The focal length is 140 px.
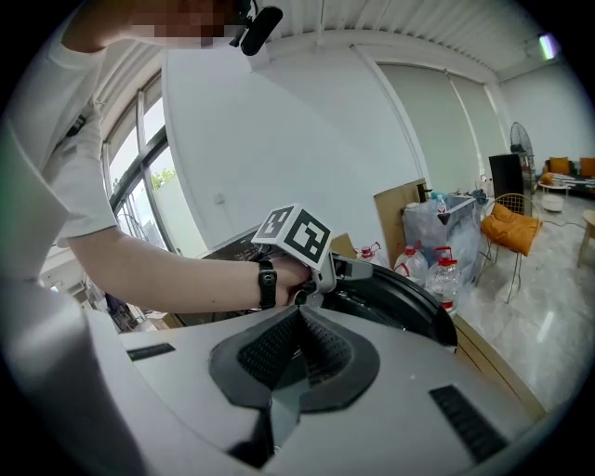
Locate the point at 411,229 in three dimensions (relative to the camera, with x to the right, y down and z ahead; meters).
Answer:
(1.000, -0.074, 1.076)

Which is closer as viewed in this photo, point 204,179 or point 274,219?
point 274,219

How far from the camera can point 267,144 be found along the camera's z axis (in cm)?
109.7

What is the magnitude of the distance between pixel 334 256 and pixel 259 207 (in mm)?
1162

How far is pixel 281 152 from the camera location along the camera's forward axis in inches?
43.90

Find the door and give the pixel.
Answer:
[409,308]

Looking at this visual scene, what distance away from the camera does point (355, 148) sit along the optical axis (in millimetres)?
1082

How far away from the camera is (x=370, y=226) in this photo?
125.0 centimetres

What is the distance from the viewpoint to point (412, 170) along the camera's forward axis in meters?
1.098

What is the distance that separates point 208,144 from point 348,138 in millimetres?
1321

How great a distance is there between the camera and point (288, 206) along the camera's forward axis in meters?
0.186

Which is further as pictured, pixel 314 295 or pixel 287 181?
pixel 287 181

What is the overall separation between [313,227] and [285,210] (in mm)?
43

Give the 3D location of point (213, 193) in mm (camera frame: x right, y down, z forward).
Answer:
(-844, -425, 1220)

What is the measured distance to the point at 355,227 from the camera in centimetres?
125.7

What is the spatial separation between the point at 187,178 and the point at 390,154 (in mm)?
2037

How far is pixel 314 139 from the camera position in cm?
107.8

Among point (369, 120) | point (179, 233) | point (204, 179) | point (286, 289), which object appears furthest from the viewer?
point (179, 233)
